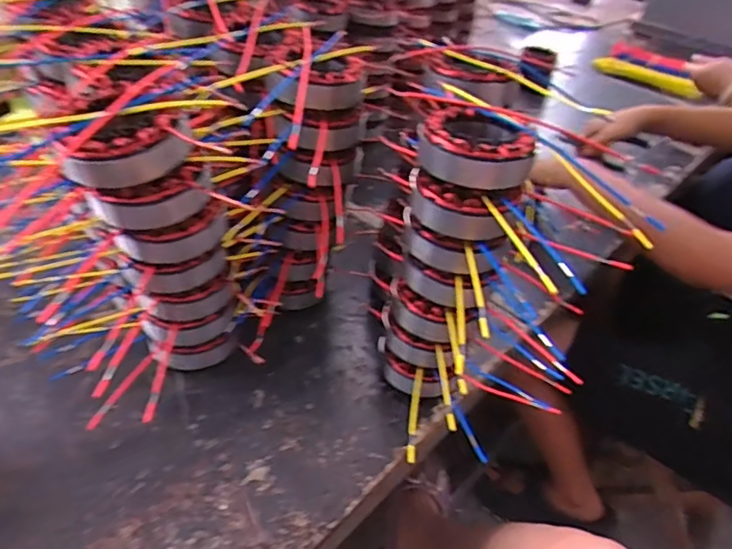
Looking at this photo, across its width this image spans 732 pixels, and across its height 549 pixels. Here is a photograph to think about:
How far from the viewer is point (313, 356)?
1.862 feet

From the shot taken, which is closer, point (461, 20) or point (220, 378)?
point (220, 378)

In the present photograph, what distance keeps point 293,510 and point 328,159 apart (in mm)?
307

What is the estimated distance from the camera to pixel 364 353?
22.44 inches

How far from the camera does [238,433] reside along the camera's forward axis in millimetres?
485

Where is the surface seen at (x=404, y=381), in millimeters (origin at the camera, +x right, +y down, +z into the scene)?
(37, 103, 519)

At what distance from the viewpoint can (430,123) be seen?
1.318 feet

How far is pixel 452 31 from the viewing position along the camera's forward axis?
1.191 meters

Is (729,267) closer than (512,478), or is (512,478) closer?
(729,267)

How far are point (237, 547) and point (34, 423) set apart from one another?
21.8 centimetres

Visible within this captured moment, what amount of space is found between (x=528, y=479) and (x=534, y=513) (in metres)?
0.066

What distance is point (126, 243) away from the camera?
41.9 centimetres

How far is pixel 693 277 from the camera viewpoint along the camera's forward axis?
0.770 m

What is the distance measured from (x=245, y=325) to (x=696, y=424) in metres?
0.612

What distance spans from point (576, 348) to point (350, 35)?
584 millimetres

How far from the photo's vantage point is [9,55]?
459mm

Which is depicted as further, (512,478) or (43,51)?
(512,478)

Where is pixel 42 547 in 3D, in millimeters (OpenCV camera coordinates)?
(-237, 200, 395)

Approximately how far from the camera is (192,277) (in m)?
0.447

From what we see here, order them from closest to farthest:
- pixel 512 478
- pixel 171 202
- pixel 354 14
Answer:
pixel 171 202, pixel 354 14, pixel 512 478

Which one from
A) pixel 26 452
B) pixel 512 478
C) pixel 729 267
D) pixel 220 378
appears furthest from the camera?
pixel 512 478

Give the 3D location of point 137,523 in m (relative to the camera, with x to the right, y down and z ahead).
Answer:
(-0.177, 0.193, 0.417)

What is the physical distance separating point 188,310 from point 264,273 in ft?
0.317
